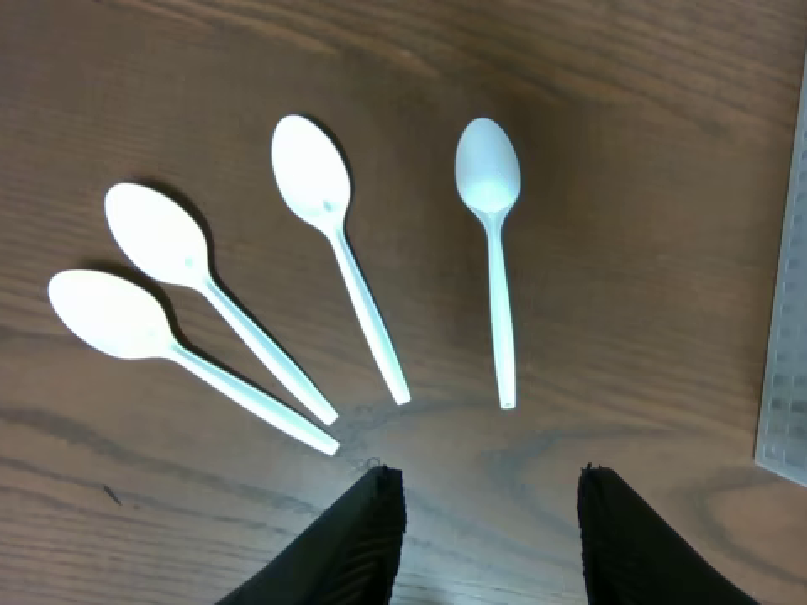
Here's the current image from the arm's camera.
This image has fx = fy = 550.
Would a gripper starting at the right edge of the image have more or less risk of hitting the white handle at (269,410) than one at the left edge?
(a) more
(b) less

b

Would shifting the gripper slightly leftward, as seen by the camera, bring it nearer to the white handle?
(a) no
(b) yes

b

